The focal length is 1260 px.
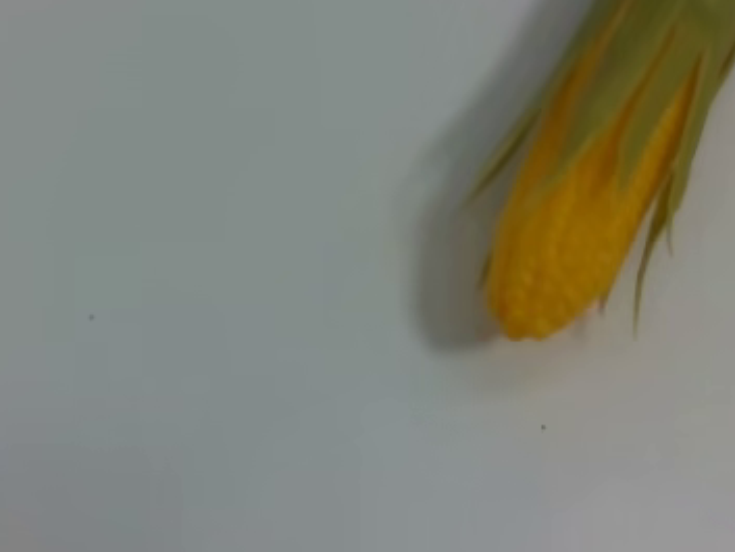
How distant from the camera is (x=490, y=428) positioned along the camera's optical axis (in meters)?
0.34

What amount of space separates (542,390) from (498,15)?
110mm

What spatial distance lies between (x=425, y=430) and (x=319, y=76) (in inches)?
4.12

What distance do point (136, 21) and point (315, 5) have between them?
53 mm

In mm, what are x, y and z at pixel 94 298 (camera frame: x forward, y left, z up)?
(335, 73, -6)

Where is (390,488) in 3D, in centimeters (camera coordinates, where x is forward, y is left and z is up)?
(33.3, -0.6, -5.5)

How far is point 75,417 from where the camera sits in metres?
0.33

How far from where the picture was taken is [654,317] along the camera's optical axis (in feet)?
1.21

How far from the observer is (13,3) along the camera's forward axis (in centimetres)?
35.4

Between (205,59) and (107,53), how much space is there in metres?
0.03

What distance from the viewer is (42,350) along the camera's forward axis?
1.080 feet

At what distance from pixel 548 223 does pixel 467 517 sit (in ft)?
0.31

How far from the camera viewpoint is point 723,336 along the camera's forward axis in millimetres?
367

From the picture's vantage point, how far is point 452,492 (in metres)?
0.34

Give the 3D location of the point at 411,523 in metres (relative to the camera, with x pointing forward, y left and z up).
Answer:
(0.332, -0.011, -0.063)

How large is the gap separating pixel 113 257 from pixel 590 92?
0.13 meters

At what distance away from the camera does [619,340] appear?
36.3 cm

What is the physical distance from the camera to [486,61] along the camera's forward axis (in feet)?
1.21
